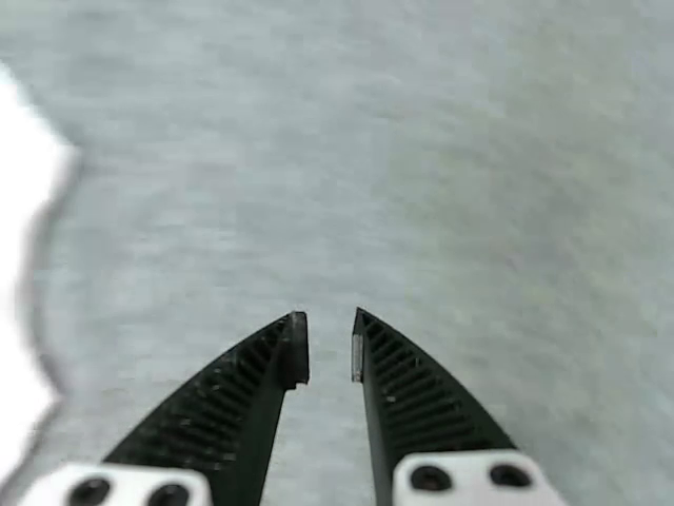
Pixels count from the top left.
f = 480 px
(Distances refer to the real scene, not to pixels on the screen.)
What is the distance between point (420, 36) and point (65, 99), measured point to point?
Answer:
178 millimetres
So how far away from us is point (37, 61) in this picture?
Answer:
235 millimetres
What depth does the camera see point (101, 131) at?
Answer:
235 millimetres
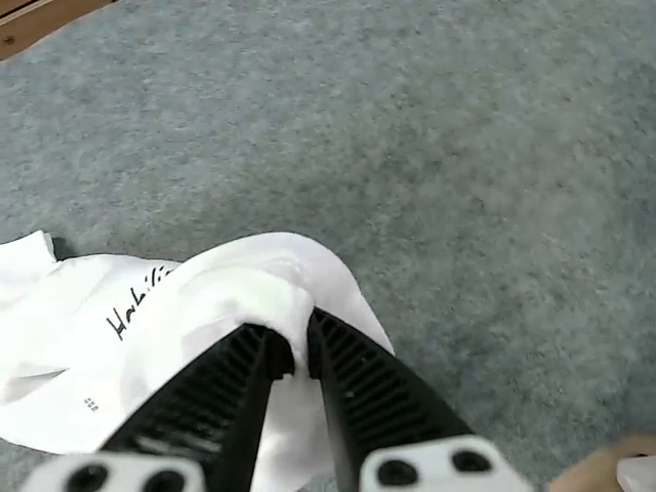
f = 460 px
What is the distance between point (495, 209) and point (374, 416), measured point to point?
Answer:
302 millimetres
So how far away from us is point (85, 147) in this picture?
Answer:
396 millimetres
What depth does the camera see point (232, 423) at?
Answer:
87 millimetres
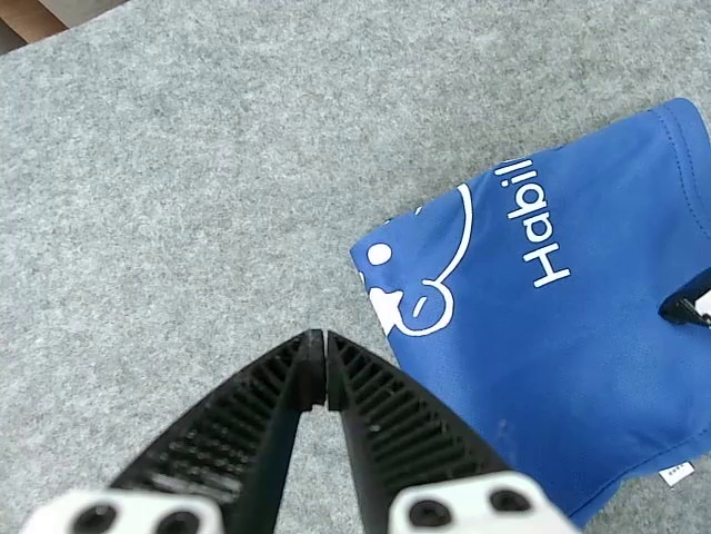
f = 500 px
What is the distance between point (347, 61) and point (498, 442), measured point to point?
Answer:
213 millimetres
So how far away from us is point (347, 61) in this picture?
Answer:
286 millimetres
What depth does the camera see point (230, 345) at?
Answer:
262 millimetres
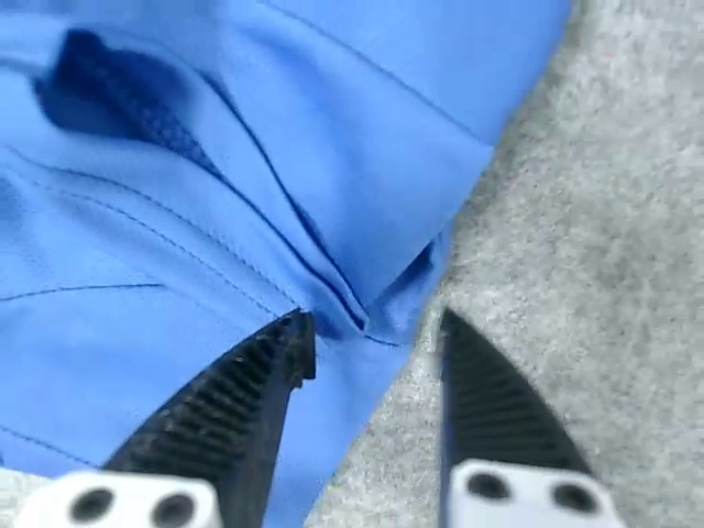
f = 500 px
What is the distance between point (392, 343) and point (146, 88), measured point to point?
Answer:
89 millimetres
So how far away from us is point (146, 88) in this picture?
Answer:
116 millimetres
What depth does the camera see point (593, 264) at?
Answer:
129 millimetres
